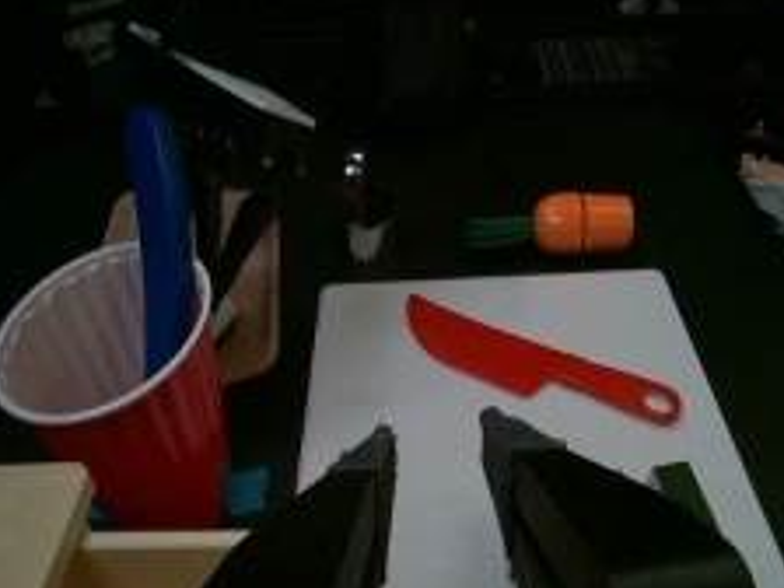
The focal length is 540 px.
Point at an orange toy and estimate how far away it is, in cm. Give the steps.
Pixel: (582, 222)
Endpoints: (470, 224), (631, 224)
Size in the image = 631 − 470 = 161 px
True size ≈ 11.8 cm
Distance = focal length × true size ÷ size in the image = 540 × 11.8 ÷ 161 = 39.6 cm
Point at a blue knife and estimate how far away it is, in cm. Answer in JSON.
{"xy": [155, 236], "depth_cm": 25.1}
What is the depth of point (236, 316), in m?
0.382
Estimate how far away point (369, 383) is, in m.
0.347
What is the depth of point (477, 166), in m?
0.483
